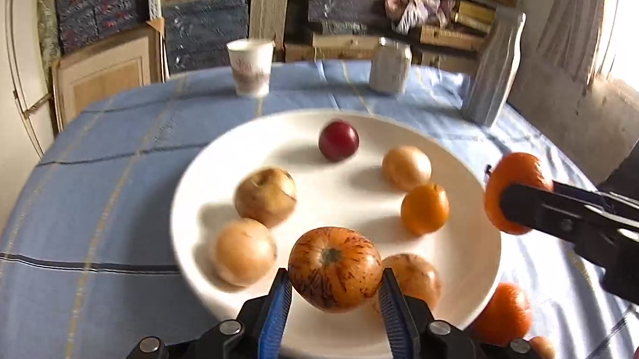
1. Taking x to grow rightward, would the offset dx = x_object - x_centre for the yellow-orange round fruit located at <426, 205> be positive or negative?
Positive.
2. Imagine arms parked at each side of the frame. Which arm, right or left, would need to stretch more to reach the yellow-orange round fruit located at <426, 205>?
Left.
